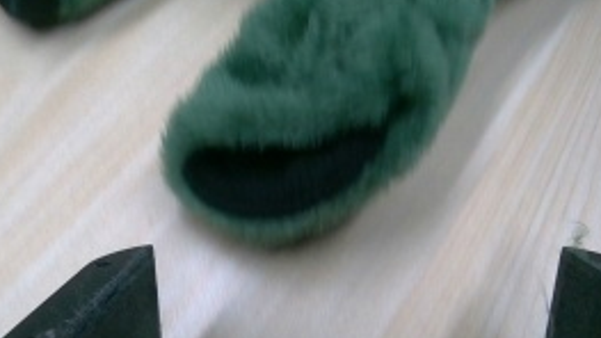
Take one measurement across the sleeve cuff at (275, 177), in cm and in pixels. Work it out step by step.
Physical size: about 4.0 cm
Edge pixels: (192, 189), (364, 166)
Apparent size = sqrt((364 - 192)^2 + (189 - 166)^2) = 174 px
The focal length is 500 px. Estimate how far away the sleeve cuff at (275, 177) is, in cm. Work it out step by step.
Distance from the camera = focal length * physical size / apparent size = 500 * 4.0 / 174 = 11.5 cm
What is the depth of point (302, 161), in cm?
10.7
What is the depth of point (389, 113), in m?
0.103
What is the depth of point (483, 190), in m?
0.129
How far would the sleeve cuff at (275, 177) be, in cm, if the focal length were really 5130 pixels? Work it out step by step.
Distance from the camera = focal length * physical size / apparent size = 5130 * 4.0 / 174 = 117.9 cm
